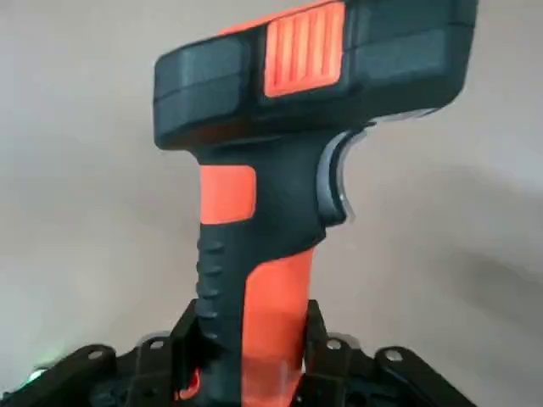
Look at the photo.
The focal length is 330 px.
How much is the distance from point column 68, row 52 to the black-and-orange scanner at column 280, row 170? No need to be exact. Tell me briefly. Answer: Somewhere around 59 cm.
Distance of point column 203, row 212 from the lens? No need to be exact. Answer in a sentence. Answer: The depth is 12 cm.
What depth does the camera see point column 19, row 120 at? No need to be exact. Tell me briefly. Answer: About 58 cm.
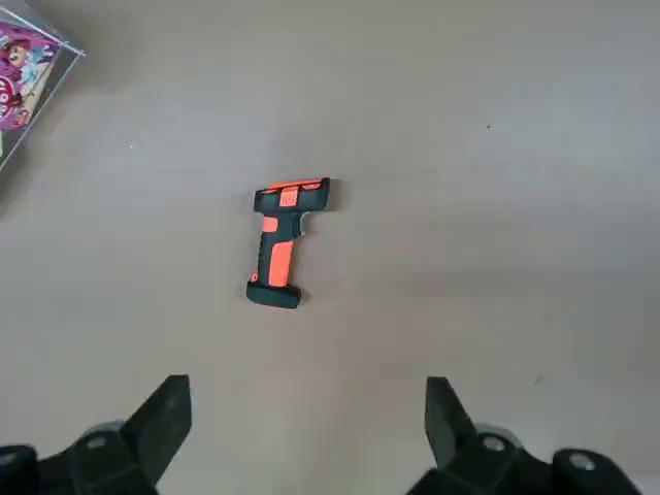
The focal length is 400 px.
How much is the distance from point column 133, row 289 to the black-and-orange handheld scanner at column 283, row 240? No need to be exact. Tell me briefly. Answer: Somewhere around 25 cm.
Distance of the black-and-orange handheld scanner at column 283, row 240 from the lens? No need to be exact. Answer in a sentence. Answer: The depth is 56 cm.
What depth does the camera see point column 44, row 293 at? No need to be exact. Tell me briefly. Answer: About 62 cm.
